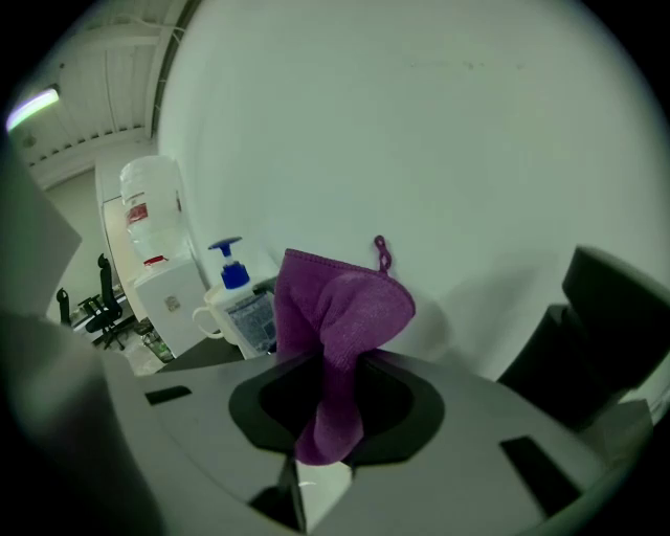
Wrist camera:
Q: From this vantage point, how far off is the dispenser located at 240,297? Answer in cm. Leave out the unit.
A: 16.8
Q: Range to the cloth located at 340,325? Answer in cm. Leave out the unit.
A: 9.8
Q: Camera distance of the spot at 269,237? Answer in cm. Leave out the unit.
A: 18.4
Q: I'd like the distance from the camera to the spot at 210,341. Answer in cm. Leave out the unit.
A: 24.5
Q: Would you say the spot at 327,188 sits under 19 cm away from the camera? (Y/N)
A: Y.
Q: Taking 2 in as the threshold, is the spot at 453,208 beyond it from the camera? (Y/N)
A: Y.
